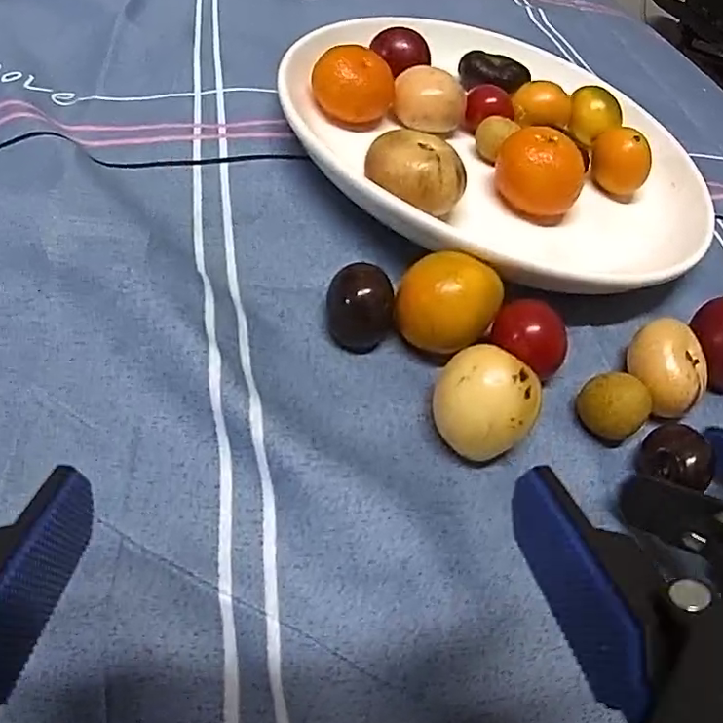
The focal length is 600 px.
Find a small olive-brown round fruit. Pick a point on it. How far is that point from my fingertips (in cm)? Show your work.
Where the fingertips would meet: at (298, 463), depth ≈ 13.1 cm
Small olive-brown round fruit: at (416, 166), depth ≈ 24.4 cm
Ahead = object depth − fingertip depth = 24.4 − 13.1 = 11.3 cm
Right of the fingertips ≈ 5.0 cm
Down from the fingertips ≈ -9.4 cm
Total distance = √(ahead² + right² + down²) = √(11.3² + 5.0² + (-9.4)²) = 15.5 cm
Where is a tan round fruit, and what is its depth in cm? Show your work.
Position in the image: (486, 399)
Edges: (445, 440), (522, 362)
Size in the image = √((522 − 445)² + (440 − 362)²) = 110 px
True size ≈ 3.5 cm
Depth = focal length × true size ÷ size in the image = 600 × 3.5 ÷ 110 = 19.1 cm
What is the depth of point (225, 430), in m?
0.189
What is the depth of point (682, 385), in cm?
19.7
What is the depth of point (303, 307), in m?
0.236
